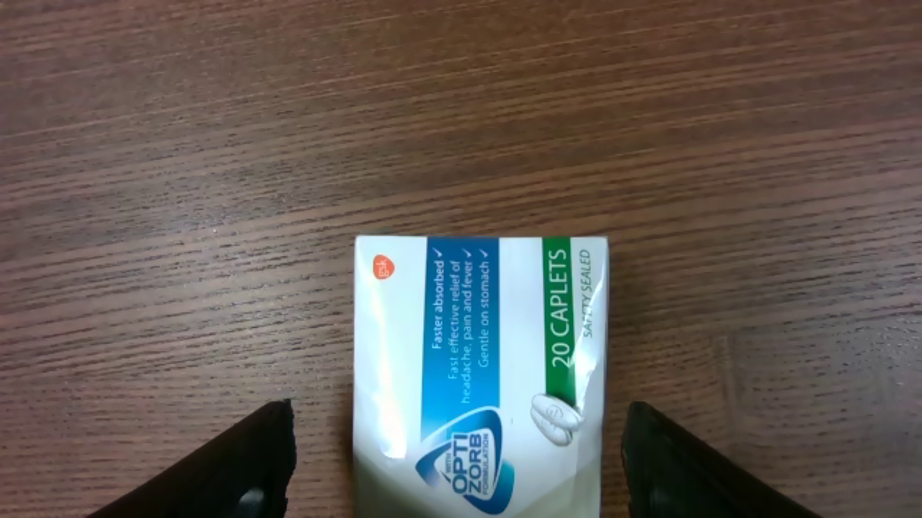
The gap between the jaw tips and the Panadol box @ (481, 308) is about 2.6 centimetres.
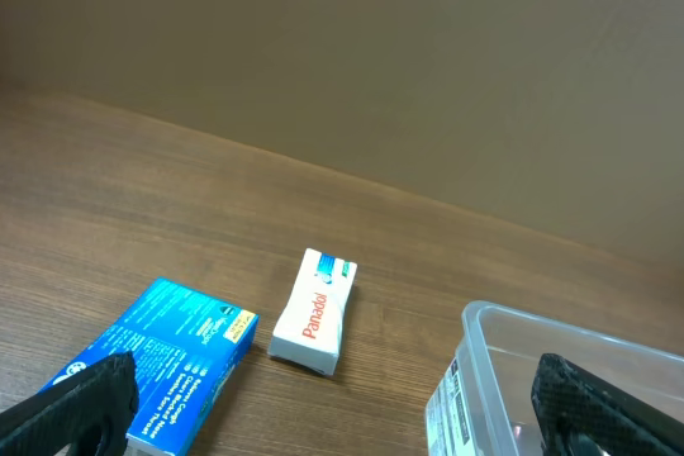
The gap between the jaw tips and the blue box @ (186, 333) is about 19.2 centimetres.
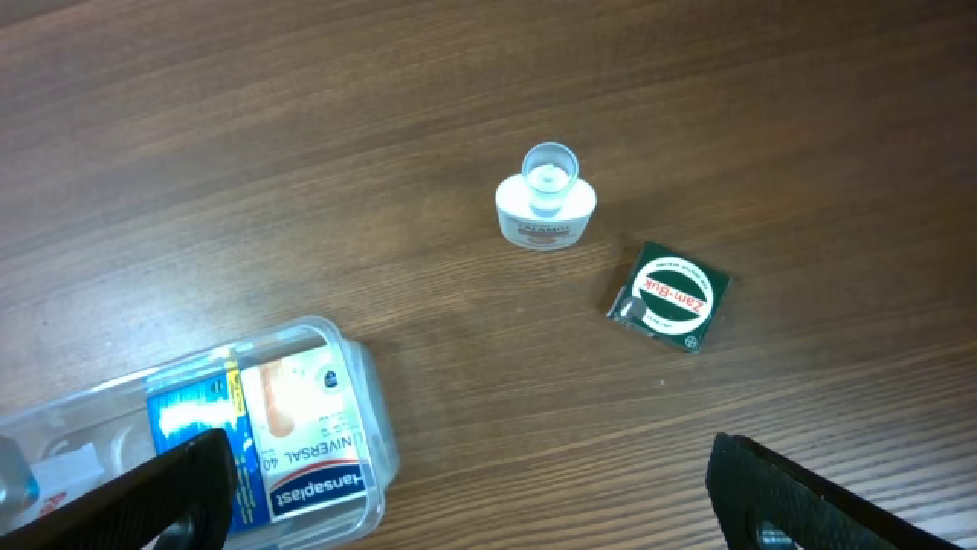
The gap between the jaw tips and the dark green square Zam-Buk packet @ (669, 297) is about 29.5 centimetres.
